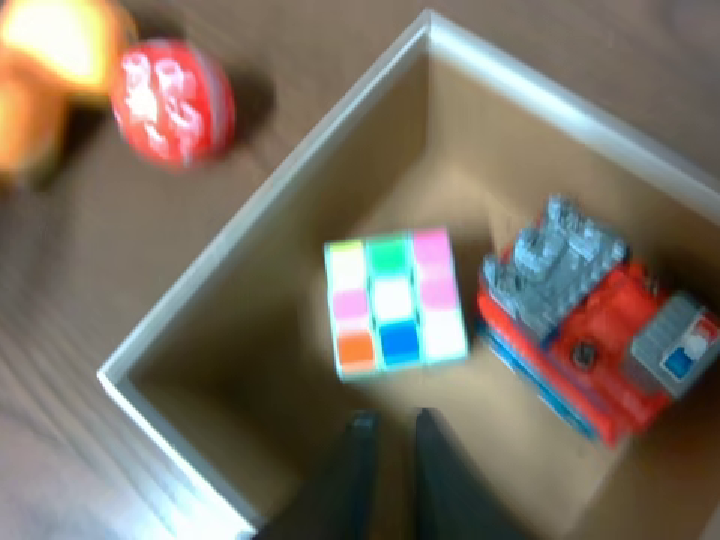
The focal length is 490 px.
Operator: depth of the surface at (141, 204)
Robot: Approximately 11.9 in
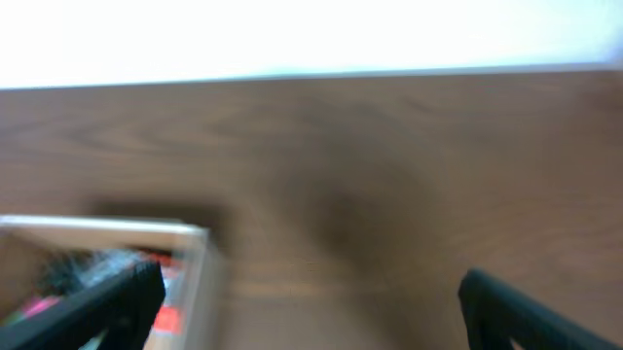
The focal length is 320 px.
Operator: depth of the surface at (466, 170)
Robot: Approximately 17.0 in
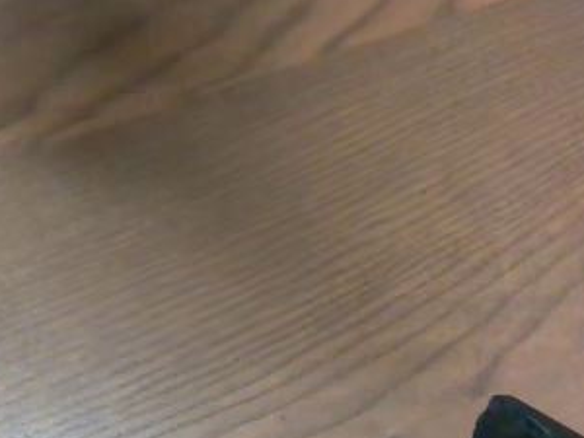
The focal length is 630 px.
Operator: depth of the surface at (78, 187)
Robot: Approximately 10.9 in
